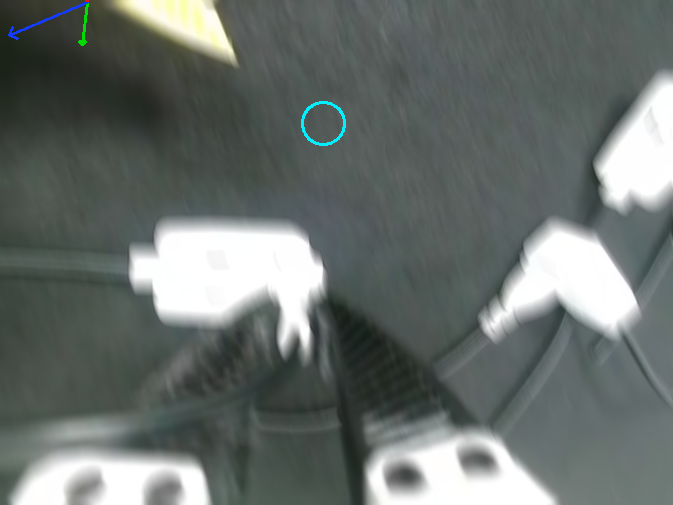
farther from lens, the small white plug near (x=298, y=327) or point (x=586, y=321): Point (x=586, y=321)
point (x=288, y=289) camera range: 14.2 centimetres
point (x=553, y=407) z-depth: 25.0 centimetres
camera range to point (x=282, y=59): 16.1 centimetres
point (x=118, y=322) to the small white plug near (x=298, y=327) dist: 7.0 centimetres
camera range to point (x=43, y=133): 14.2 centimetres
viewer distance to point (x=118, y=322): 16.2 centimetres
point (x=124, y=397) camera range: 16.8 centimetres
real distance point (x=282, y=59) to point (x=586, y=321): 19.4 centimetres
